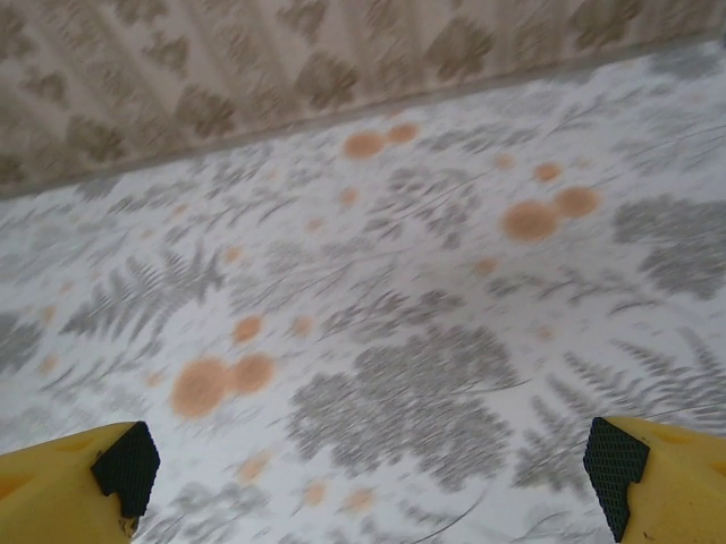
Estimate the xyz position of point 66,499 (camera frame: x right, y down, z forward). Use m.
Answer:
(-0.046, 0.035, 0.068)

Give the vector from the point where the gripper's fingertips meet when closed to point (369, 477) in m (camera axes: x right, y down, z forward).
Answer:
(0.001, 0.091, 0.178)

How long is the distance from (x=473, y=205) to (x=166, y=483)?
12.11 inches

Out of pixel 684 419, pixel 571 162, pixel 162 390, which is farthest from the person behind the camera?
pixel 571 162

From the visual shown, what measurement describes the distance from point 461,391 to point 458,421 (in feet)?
0.06

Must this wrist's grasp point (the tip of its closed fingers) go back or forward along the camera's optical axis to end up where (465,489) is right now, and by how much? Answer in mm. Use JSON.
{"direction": "forward", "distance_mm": 163}

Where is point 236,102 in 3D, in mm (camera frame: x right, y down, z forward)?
(-143, -186, 484)

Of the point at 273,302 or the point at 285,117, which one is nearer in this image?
the point at 273,302

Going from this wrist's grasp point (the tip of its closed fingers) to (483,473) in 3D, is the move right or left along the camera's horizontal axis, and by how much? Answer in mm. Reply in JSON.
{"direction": "right", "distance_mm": 68}

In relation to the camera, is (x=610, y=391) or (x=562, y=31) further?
(x=562, y=31)

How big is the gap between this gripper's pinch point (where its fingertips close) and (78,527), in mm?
53

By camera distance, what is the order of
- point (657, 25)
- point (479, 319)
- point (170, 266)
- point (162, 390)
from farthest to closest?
point (657, 25)
point (170, 266)
point (162, 390)
point (479, 319)

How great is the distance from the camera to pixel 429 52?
1.478 ft

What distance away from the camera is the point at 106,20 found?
409 mm

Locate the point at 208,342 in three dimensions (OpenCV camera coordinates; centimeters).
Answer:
(-12.6, 5.7, 35.2)

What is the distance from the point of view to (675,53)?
413 mm

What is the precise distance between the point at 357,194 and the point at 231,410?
0.693 feet

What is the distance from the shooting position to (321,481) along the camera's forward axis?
0.28 meters

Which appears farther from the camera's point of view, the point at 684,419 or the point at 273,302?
the point at 273,302

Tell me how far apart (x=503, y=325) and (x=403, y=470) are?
11.6 centimetres

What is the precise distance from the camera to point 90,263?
43.5cm

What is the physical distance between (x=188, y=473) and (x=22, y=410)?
17.2 cm

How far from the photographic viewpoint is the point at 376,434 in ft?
0.93

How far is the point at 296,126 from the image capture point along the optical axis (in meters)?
0.49

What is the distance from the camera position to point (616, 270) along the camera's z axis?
1.014 ft

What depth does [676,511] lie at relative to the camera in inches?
2.70

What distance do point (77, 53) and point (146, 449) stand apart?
0.49 metres
